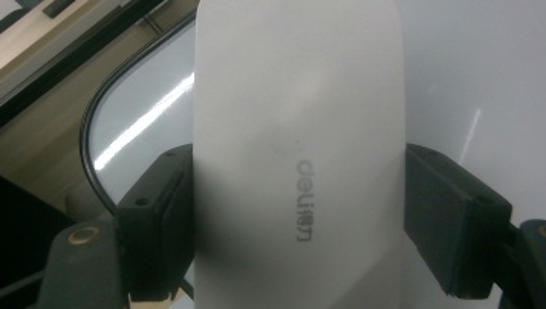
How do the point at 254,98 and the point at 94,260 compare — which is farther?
the point at 254,98

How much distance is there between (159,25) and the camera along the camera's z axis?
1081 mm

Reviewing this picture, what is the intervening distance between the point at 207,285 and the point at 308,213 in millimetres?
34

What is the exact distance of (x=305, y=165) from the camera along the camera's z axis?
9.1 centimetres

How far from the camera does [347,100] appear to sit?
0.092 metres

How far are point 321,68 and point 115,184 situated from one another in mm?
80

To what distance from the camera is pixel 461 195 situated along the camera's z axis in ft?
0.229

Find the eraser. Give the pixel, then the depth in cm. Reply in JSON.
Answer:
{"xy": [297, 161], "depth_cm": 9.1}

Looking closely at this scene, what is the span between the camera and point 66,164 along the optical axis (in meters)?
1.267

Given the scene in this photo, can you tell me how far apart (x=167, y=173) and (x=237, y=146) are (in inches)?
0.80

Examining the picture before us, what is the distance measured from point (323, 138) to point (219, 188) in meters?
0.032

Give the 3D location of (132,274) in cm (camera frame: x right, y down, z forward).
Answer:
(-3.0, 2.5, 6.9)

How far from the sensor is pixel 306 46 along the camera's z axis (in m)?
0.092

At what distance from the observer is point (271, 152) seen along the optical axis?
90 millimetres

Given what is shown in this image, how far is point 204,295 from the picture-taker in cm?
9.0

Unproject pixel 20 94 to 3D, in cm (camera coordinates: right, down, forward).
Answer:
(-60.2, -14.4, 76.4)

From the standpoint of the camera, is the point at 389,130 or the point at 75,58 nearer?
the point at 389,130

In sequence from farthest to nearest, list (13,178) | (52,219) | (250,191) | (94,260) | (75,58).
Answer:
(13,178)
(52,219)
(75,58)
(250,191)
(94,260)
